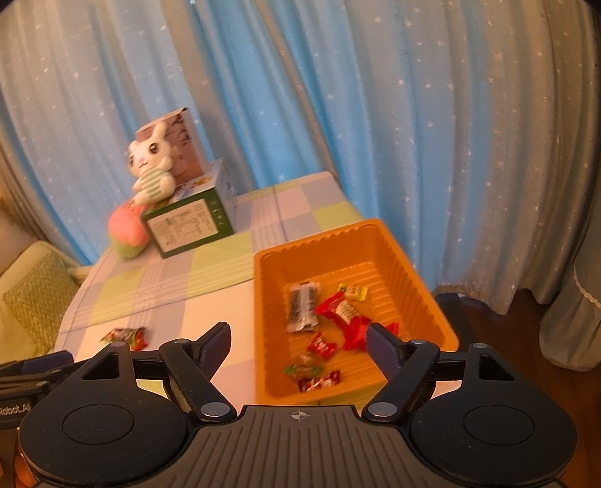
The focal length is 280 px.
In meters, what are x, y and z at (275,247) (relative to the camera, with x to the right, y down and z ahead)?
(-0.040, 0.005, 0.461)

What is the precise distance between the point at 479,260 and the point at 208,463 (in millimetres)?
1248

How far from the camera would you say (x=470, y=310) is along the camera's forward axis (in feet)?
3.704

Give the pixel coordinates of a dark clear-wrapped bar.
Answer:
[302, 307]

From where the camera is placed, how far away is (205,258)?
605 millimetres

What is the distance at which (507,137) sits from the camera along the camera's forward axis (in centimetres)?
69.0

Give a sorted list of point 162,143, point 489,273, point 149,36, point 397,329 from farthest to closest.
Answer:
point 489,273 > point 149,36 > point 162,143 > point 397,329

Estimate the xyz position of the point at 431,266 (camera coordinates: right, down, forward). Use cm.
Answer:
(54.0, 8.7, 108.9)

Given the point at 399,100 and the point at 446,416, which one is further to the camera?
the point at 399,100

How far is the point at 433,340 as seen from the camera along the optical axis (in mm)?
276

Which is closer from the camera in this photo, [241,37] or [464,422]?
[464,422]

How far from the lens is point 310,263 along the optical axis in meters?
0.465

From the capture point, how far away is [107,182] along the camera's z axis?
96.8 centimetres

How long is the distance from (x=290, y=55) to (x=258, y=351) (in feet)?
2.261

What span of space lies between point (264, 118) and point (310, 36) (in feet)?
0.994

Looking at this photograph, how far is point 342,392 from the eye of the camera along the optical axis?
242mm

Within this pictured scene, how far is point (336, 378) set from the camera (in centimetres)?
30.3

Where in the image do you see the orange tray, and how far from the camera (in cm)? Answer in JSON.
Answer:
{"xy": [409, 268], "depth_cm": 34.6}

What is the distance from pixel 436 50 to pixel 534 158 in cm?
44.7
